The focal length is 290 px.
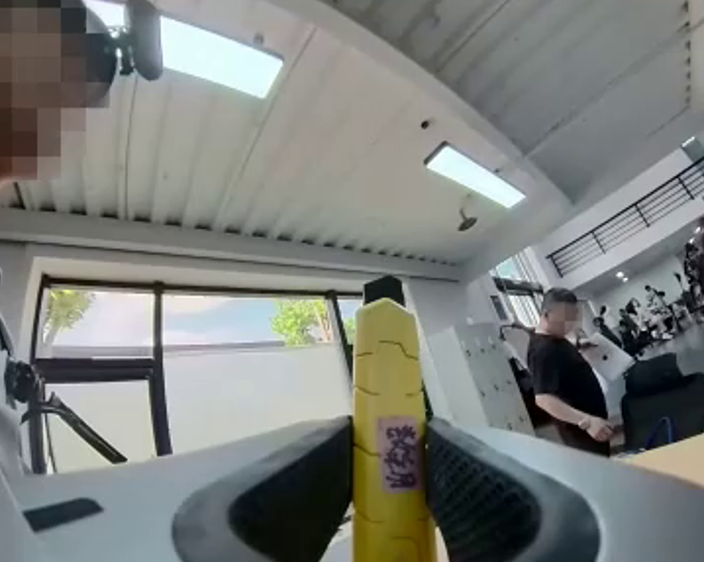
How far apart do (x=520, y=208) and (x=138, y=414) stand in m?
3.71

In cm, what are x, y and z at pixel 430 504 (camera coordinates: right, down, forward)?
(2.6, 7.9, 8.9)

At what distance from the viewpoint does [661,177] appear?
10.629 feet

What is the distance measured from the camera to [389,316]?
11.2cm

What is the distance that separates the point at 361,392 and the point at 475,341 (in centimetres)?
295.7

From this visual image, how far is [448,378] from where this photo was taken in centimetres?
270.7

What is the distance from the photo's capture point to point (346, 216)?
2.35 metres

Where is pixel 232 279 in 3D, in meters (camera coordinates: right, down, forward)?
(-0.954, -0.017, 2.348)

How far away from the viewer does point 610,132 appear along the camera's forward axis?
183.9 cm

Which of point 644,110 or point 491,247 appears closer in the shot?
point 644,110

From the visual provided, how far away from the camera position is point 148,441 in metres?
1.66

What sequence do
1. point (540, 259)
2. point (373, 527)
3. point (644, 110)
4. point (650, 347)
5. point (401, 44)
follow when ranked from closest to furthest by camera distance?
point (373, 527) < point (401, 44) < point (644, 110) < point (650, 347) < point (540, 259)

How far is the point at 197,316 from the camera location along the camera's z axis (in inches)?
89.21

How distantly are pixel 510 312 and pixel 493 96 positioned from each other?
3.61 meters

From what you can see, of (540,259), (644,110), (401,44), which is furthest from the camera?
(540,259)

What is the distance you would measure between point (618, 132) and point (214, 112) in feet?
9.97

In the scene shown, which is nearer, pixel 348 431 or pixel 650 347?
pixel 348 431

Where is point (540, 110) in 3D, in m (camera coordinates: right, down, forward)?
(1.246, -1.179, 1.633)

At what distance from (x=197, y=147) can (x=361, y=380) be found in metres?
1.79

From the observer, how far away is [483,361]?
8.755 feet

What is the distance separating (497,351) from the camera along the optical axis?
2852mm

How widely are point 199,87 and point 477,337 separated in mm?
2918

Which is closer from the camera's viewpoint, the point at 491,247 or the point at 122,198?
the point at 122,198
